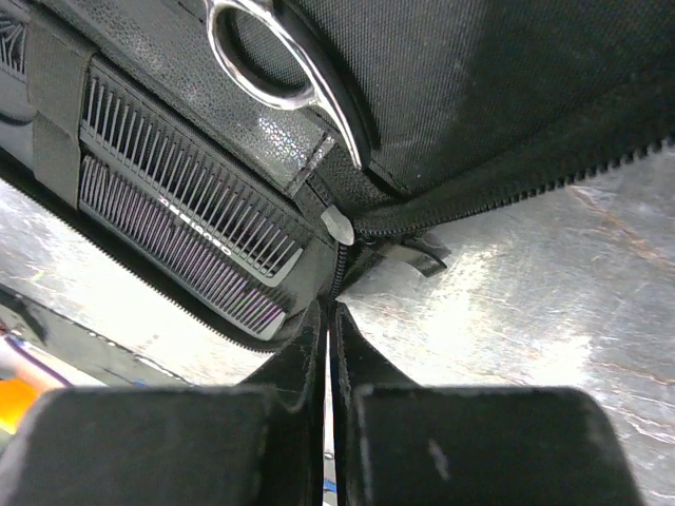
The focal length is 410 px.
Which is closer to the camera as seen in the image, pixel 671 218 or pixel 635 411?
pixel 671 218

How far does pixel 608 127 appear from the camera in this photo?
0.07 m

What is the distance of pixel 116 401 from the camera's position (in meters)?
0.03

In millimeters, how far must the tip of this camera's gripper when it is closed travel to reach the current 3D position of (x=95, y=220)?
106

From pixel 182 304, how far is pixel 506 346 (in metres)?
0.13

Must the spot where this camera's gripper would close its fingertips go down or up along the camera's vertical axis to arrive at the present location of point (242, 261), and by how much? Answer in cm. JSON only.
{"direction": "up", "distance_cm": 1.8}

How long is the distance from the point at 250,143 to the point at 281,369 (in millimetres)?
58

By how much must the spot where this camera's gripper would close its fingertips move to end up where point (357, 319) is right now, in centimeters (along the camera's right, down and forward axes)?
(1.0, 0.5, 1.2)

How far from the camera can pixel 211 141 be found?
114mm

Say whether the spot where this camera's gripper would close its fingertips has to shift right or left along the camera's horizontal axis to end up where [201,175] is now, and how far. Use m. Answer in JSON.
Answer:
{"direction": "left", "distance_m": 0.038}

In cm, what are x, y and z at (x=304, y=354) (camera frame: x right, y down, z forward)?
(-0.7, 2.3, 9.6)

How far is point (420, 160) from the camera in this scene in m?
0.09

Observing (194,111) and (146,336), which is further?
(146,336)

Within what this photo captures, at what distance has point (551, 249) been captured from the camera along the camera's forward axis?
104 millimetres

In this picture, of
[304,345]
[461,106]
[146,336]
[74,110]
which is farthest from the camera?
[146,336]

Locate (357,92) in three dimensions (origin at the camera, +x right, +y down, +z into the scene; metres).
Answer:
(0.004, -0.033, 0.084)

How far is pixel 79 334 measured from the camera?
337mm

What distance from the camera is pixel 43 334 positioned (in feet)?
1.24

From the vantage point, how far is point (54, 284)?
282 mm

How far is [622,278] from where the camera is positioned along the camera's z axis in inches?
3.99

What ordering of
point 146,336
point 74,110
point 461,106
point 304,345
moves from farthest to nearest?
point 146,336 > point 74,110 > point 304,345 > point 461,106

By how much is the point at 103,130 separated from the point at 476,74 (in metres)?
0.11

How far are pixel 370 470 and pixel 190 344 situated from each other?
0.792ft

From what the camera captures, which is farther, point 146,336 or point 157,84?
point 146,336

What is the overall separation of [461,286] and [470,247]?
17 millimetres

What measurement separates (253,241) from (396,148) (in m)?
0.06

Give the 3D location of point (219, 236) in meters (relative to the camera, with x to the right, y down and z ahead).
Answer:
(-0.039, -0.006, 0.137)
